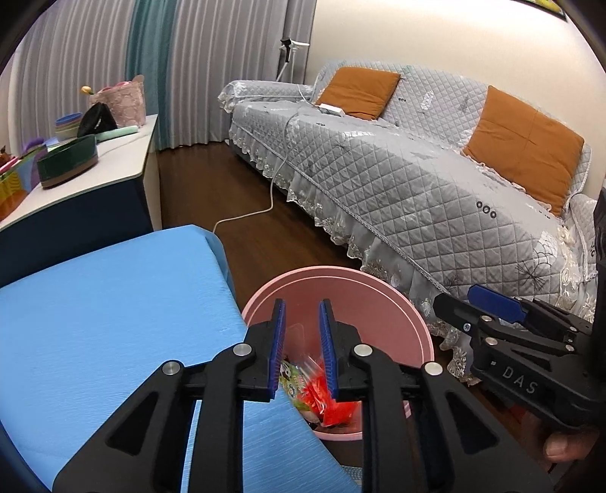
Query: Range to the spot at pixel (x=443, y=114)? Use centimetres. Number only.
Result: 87.5
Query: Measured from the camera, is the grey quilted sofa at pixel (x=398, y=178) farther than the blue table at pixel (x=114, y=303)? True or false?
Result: true
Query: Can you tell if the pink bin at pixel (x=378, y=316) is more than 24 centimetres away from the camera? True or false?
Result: true
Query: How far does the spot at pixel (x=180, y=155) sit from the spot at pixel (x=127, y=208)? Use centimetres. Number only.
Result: 168.7
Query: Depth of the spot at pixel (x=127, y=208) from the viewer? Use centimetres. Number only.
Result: 27.0
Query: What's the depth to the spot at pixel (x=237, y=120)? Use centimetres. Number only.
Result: 131.7
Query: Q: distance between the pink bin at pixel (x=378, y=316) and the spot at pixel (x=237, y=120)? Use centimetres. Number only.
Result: 145.6
